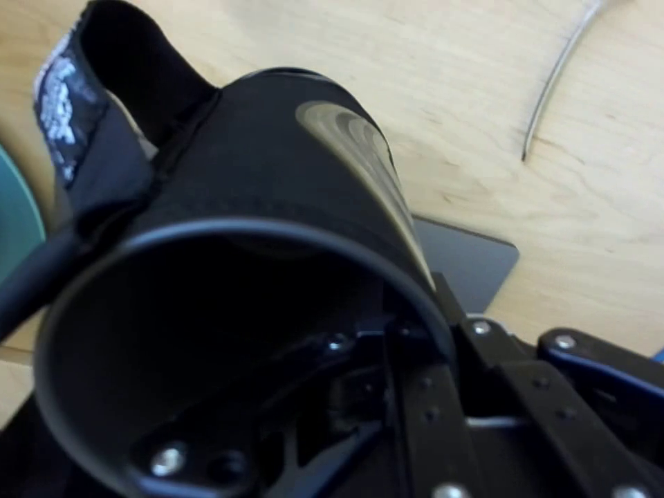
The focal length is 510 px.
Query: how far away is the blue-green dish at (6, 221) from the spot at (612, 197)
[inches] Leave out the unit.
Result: 18.1
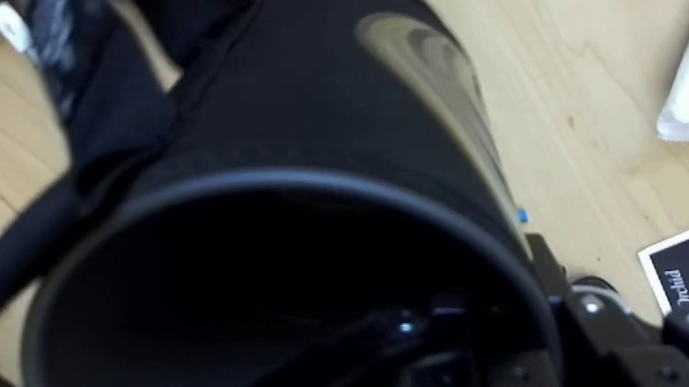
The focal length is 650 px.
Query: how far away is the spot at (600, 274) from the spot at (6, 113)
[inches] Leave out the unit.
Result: 11.5
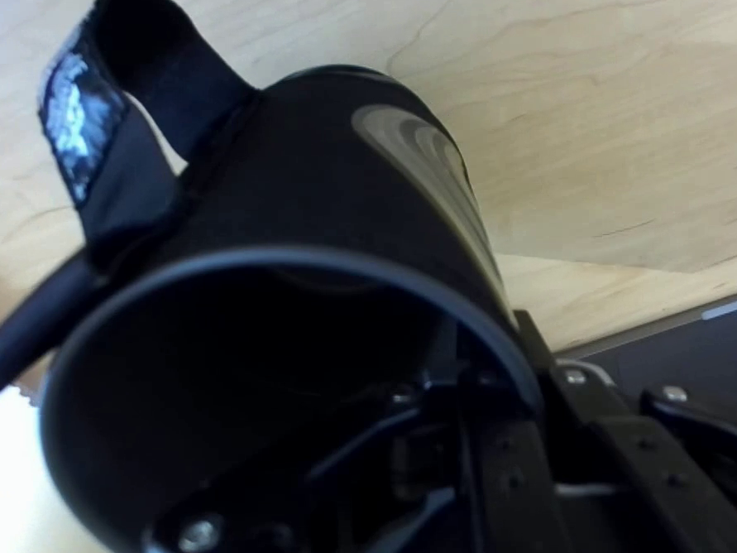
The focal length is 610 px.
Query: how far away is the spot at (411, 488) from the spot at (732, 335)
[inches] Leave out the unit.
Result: 12.9
